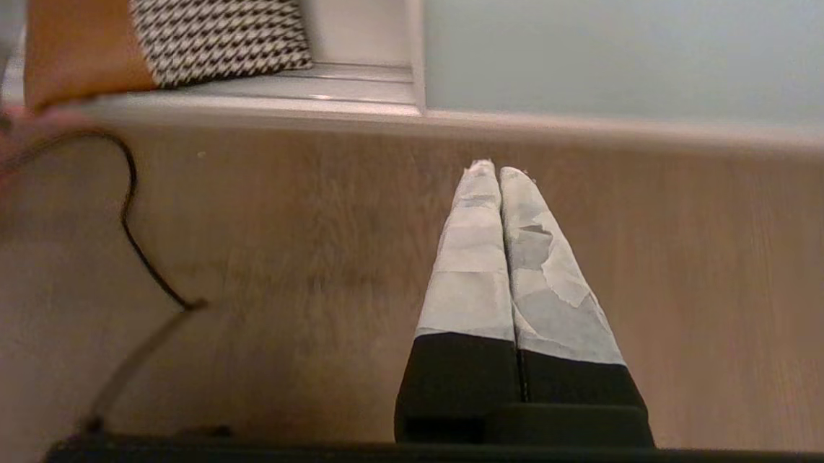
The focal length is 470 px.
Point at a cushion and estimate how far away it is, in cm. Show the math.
Pixel: (156, 14)
Edge pixels: (27, 27), (302, 27)
Size in pixels = 302 - 27 = 275 px
Actual size: about 41.1 cm
Distance from the camera = focal length * actual size / size in pixels = 470 * 41.1 / 275 = 70.2 cm
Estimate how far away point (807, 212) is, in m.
0.946
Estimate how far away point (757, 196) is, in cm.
94.1
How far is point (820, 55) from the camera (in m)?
0.616
